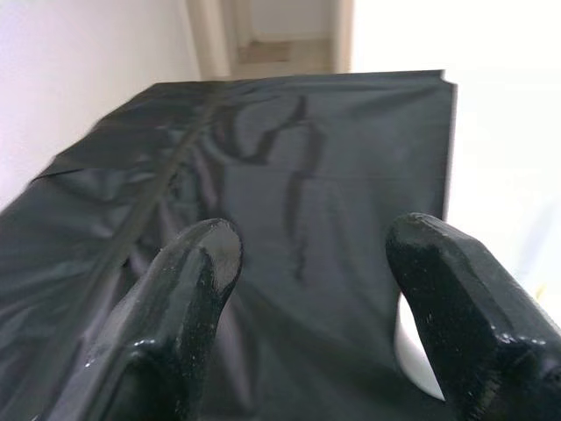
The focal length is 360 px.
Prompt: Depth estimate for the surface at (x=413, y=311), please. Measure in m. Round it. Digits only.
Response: 0.08

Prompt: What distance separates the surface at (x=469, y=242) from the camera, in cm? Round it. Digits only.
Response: 7

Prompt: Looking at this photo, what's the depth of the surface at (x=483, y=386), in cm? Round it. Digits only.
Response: 6

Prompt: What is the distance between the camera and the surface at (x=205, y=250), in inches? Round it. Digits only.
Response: 3

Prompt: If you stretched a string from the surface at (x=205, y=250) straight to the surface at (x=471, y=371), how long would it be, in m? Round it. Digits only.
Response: 0.06

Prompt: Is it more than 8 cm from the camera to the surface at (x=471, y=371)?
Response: no

